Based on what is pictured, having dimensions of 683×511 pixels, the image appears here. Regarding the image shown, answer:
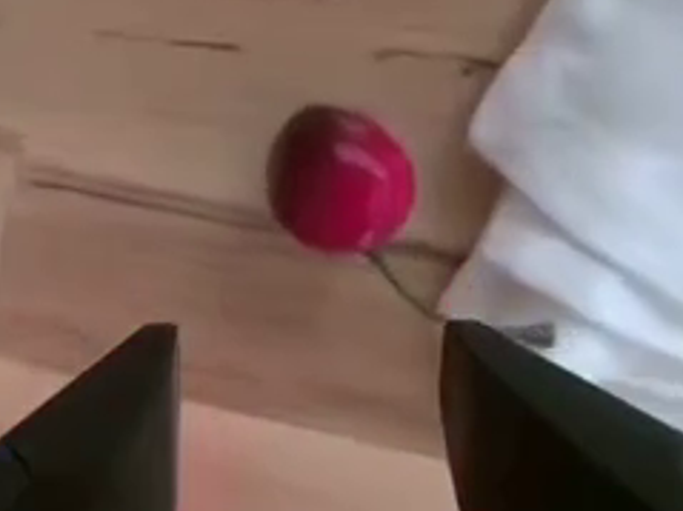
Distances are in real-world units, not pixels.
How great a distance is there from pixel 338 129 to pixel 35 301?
64 mm

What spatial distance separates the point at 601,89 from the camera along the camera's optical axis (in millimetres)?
138

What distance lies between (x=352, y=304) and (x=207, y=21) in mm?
56

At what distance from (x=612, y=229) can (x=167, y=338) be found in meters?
0.073

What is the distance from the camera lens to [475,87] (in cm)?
15.0

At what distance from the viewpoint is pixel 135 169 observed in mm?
152

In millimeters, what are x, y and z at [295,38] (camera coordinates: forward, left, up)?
(144, 7, 34)

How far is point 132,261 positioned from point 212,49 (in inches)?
1.59

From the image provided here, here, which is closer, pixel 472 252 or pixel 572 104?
pixel 572 104

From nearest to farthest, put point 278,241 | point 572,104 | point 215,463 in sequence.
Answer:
1. point 572,104
2. point 278,241
3. point 215,463

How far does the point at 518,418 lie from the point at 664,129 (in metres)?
0.070

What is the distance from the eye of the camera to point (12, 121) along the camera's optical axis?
0.147 m

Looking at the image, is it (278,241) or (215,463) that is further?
(215,463)

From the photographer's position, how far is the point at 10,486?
6.6 cm

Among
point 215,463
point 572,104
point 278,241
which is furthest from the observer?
point 215,463

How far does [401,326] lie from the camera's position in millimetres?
169

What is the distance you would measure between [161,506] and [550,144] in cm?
8.1

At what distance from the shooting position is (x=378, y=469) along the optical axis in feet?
0.600

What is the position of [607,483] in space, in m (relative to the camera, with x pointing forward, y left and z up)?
(0.072, -0.019, -0.017)

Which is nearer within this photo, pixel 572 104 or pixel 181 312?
pixel 572 104

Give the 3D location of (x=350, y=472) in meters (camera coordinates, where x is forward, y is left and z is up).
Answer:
(0.183, -0.001, -0.042)

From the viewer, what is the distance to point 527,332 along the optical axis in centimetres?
15.4

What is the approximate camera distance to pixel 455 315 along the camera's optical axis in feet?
0.538
